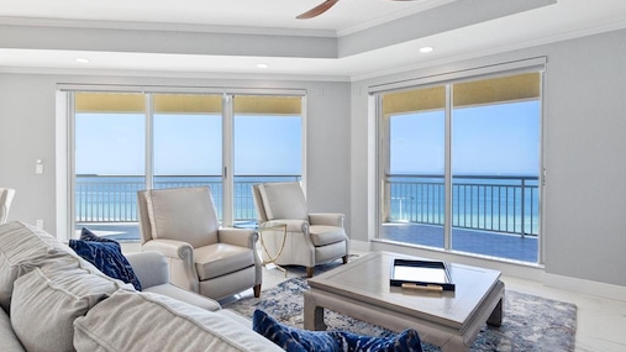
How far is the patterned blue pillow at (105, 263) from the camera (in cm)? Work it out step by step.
Endpoints: (71, 239), (141, 290)
Physical size ~ 40.2 cm
Size in pixels = sqrt((141 - 71)**2 + (290 - 239)**2) = 87 px
Focal length ~ 370 px
Depth = focal length * physical size / size in pixels = 370 * 40.2 / 87 = 171.0 cm
